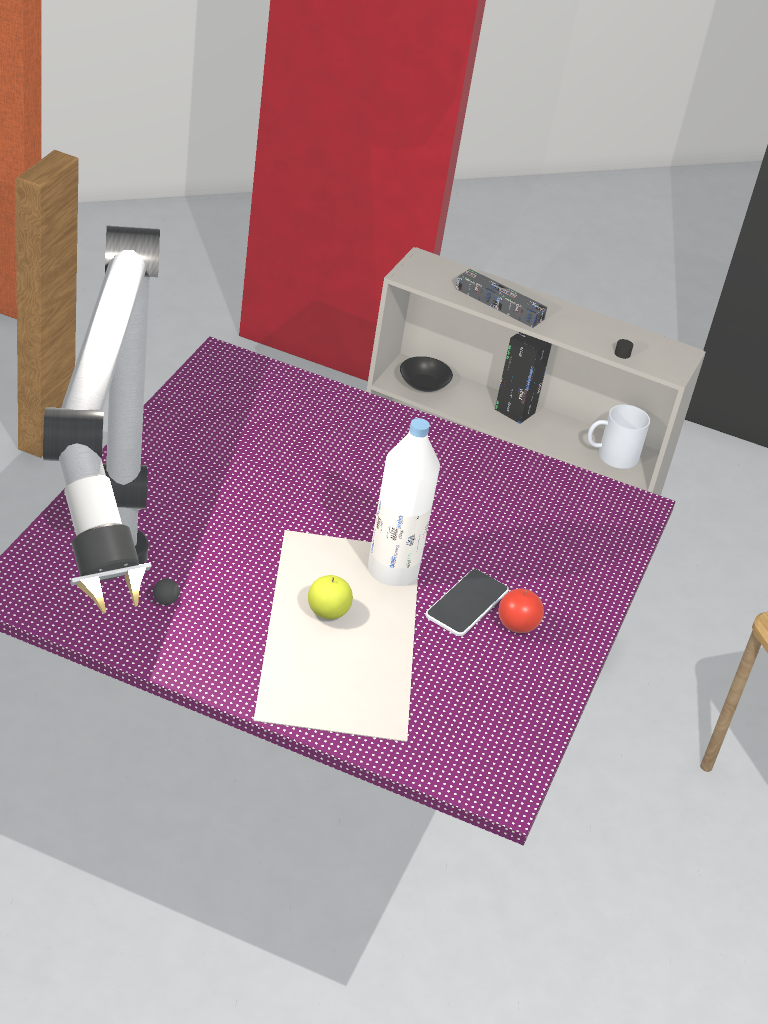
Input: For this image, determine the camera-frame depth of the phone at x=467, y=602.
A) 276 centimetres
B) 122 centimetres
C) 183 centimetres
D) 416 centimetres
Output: A
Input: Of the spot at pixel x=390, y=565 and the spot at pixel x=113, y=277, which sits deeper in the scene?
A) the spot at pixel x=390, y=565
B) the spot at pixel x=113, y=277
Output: A
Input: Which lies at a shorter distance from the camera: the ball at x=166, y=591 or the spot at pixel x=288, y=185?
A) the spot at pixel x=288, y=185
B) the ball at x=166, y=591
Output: B
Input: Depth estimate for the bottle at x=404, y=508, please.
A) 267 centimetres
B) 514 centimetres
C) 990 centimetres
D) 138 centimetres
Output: A
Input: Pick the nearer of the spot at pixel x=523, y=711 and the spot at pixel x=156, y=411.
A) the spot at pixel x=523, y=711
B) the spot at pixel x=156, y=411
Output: A
